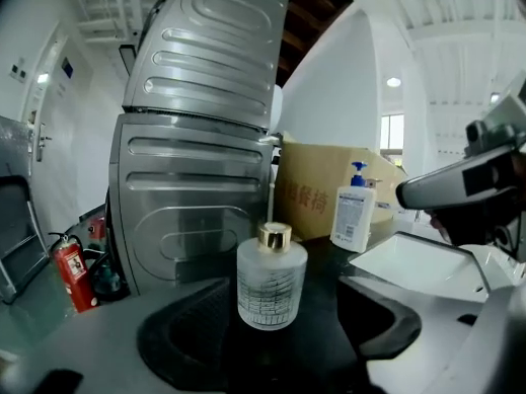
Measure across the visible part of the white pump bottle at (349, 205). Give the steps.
Actual size: about 8.5 cm
Edges: (335, 203), (373, 209)
Size in the image = sqrt((373 - 335)^2 + (209 - 203)^2) = 38 px
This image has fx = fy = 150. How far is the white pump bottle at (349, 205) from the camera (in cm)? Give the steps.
Depth = focal length * actual size / size in the image = 150 * 8.5 / 38 = 33.6 cm
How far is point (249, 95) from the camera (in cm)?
43.7
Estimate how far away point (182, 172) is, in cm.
38.4
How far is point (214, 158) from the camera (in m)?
0.427
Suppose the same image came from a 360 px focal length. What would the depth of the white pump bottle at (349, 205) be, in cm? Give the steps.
Depth = focal length * actual size / size in the image = 360 * 8.5 / 38 = 80.5 cm
